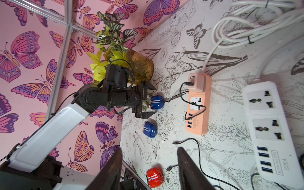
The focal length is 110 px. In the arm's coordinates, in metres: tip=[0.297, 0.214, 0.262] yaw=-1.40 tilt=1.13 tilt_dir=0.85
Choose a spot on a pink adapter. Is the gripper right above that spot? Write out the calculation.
Pink adapter: at (196, 81)
Where the gripper would land: (240, 140)
Gap right in the image: about -0.040 m
Gap up in the image: about 0.126 m
Image right, in the arm's axes = (cos(yaw), sin(yaw)) = (cos(-1.40), sin(-1.40)) = (0.170, -0.985)
Image up, in the arm's axes = (-sin(yaw), cos(yaw)) = (0.985, 0.170)
Move = gap right * image right + gap up * image up = -0.040 * (0.170, -0.985) + 0.126 * (0.985, 0.170) = (0.117, 0.061) m
Target = tip + move = (0.297, 0.214) + (0.117, 0.061) = (0.414, 0.275) m
Length of the move = sqrt(0.117^2 + 0.061^2) = 0.132 m
Lined up (within 0.02 m)? 0.132 >= 0.02, so no
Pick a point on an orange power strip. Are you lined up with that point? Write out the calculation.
Orange power strip: at (203, 122)
Where the gripper would land: (240, 140)
Gap right in the image: about -0.064 m
Gap up in the image: about 0.039 m
Image right, in the arm's axes = (cos(yaw), sin(yaw)) = (cos(-1.40), sin(-1.40)) = (0.170, -0.985)
Image up, in the arm's axes = (-sin(yaw), cos(yaw)) = (0.985, 0.170)
Move = gap right * image right + gap up * image up = -0.064 * (0.170, -0.985) + 0.039 * (0.985, 0.170) = (0.028, 0.070) m
Target = tip + move = (0.297, 0.214) + (0.028, 0.070) = (0.325, 0.284) m
Length of the move = sqrt(0.028^2 + 0.070^2) = 0.075 m
Lined up (within 0.02 m)? 0.075 >= 0.02, so no
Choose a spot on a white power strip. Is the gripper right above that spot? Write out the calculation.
White power strip: at (266, 125)
Where the gripper would land: (240, 140)
Gap right in the image: about 0.051 m
Gap up in the image: about 0.029 m
Image right, in the arm's axes = (cos(yaw), sin(yaw)) = (cos(-1.40), sin(-1.40)) = (0.170, -0.985)
Image up, in the arm's axes = (-sin(yaw), cos(yaw)) = (0.985, 0.170)
Move = gap right * image right + gap up * image up = 0.051 * (0.170, -0.985) + 0.029 * (0.985, 0.170) = (0.037, -0.045) m
Target = tip + move = (0.297, 0.214) + (0.037, -0.045) = (0.334, 0.169) m
Length of the move = sqrt(0.037^2 + (-0.045)^2) = 0.058 m
Lined up (within 0.02 m)? 0.058 >= 0.02, so no
